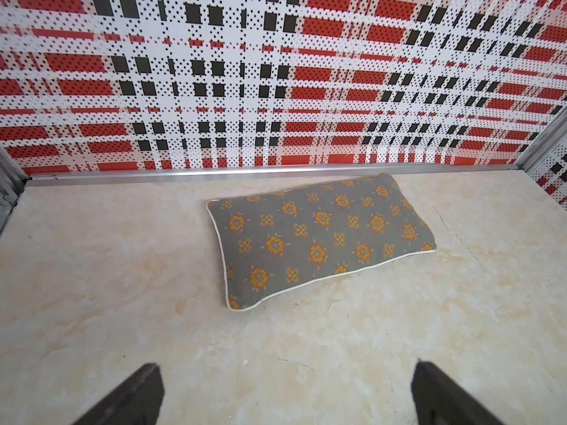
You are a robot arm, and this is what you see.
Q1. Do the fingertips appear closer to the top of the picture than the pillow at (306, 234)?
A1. no

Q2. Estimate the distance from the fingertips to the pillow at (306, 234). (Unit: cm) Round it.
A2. around 29 cm

